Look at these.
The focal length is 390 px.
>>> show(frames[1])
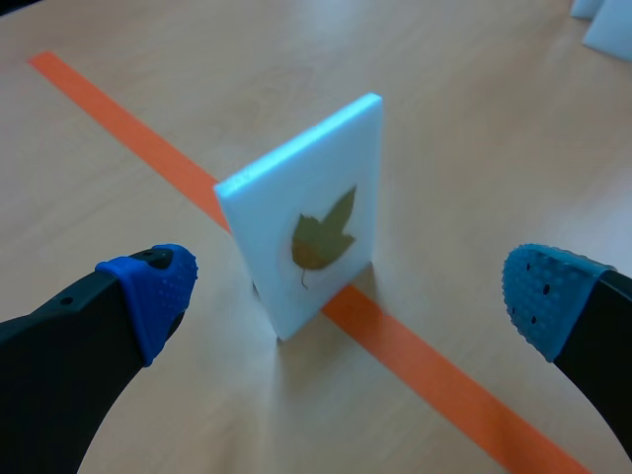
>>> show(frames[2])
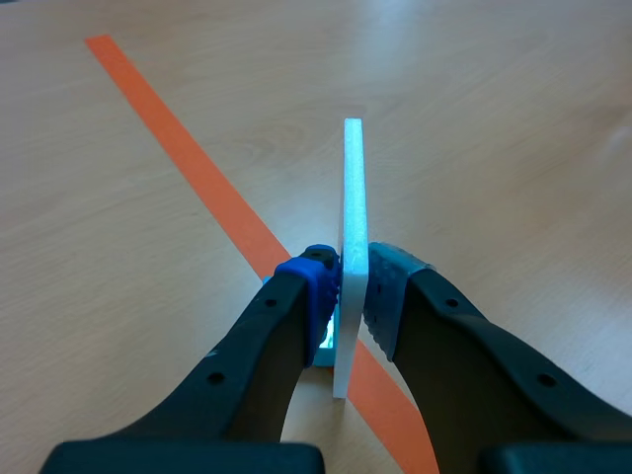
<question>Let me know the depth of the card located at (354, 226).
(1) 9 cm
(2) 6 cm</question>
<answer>1</answer>
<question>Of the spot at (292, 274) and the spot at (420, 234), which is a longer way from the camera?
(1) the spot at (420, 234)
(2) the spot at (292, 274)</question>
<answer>1</answer>
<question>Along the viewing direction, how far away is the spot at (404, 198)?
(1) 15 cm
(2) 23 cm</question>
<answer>2</answer>
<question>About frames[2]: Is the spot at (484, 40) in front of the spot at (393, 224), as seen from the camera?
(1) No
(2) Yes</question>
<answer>1</answer>
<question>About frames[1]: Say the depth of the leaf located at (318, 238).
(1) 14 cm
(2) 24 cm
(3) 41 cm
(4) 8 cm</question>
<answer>1</answer>
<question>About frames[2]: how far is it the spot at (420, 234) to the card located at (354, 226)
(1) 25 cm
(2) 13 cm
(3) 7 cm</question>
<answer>2</answer>
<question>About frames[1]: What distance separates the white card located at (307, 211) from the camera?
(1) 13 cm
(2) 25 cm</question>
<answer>1</answer>
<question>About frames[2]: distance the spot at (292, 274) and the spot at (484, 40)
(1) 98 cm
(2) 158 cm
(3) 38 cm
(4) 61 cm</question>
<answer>3</answer>
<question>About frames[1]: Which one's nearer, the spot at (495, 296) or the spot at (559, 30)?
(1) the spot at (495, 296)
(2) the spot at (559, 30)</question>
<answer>1</answer>
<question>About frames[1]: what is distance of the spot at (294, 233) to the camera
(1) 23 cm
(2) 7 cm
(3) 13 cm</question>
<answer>3</answer>
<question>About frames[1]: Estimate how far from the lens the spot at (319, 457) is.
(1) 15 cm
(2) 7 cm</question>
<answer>1</answer>
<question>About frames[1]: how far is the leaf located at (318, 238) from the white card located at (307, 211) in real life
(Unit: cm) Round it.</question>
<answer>2 cm</answer>
